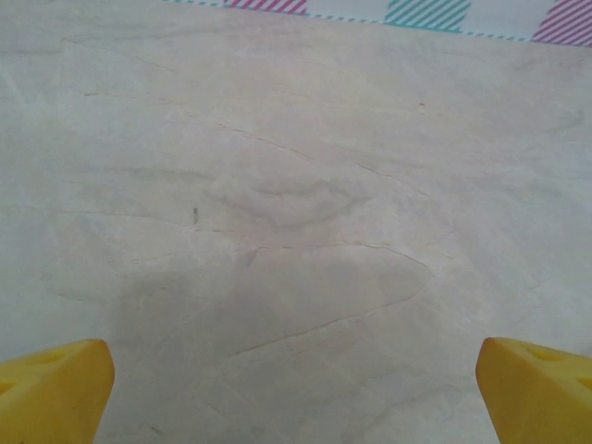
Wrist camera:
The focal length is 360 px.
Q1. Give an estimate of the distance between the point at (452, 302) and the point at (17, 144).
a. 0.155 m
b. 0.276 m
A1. b

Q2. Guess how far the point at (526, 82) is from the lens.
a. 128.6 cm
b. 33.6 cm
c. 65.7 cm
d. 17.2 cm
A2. b

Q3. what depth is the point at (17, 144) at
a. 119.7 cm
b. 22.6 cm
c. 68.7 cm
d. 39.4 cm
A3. b

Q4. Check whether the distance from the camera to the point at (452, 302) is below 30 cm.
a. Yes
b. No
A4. a

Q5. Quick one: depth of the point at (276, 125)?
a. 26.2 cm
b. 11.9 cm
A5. a

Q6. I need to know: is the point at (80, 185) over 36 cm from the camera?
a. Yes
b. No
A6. b

